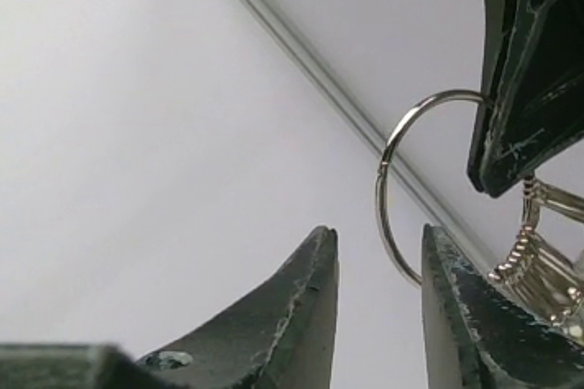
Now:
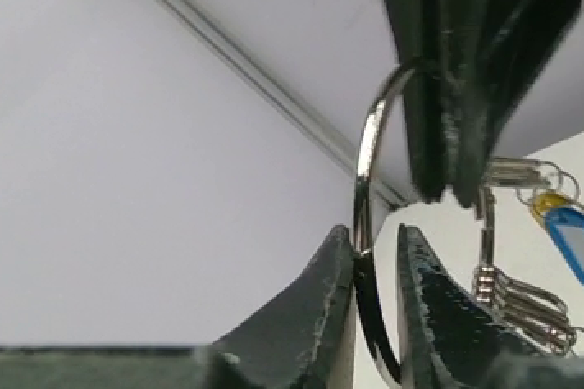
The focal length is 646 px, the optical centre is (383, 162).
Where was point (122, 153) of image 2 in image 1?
[295, 241]
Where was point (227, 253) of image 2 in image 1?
[373, 347]
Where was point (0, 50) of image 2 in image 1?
[214, 142]
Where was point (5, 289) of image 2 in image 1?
hidden
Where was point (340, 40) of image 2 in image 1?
hidden
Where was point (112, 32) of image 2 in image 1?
[301, 137]
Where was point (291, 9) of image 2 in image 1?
[457, 129]
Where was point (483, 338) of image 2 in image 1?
on the gripper
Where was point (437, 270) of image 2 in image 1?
on the gripper
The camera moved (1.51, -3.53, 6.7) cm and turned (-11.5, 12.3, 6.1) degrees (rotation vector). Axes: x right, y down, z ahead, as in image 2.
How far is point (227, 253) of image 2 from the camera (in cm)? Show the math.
Same point in image 1: (373, 347)
Lens distortion: small
With the camera's turn undone = (373, 347) rotated by (11.5, -12.3, -6.1) degrees = (247, 222)
Parallax in y = 222 − 253 = -31 px
Pixels from centre = 222 − 162 = 60 px
Depth = (focal length × move down − pixels from centre × move ahead) ÷ parallax = (646 × (-3.53) − 60 × 6.7) ÷ (-31) = (-2280.38 − 402) ÷ (-31) = -2682.38 ÷ (-31) = 86.5 cm
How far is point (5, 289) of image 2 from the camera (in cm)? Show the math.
Same point in image 1: hidden, so can't triangulate
Depth by eye ≈ 68.9 cm
